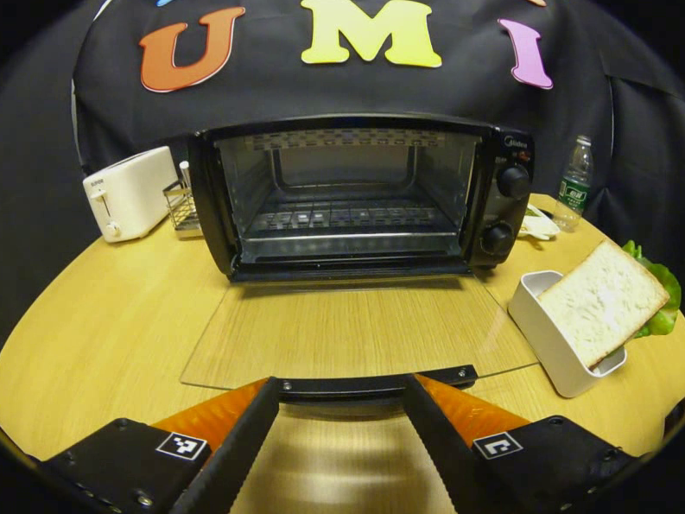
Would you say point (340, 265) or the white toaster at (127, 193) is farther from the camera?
white toaster at (127, 193)

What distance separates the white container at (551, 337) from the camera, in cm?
17.3

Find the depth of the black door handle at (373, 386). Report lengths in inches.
5.6

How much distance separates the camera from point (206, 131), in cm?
19.3

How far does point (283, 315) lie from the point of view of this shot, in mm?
258

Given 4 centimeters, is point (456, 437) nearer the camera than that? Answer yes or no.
No.

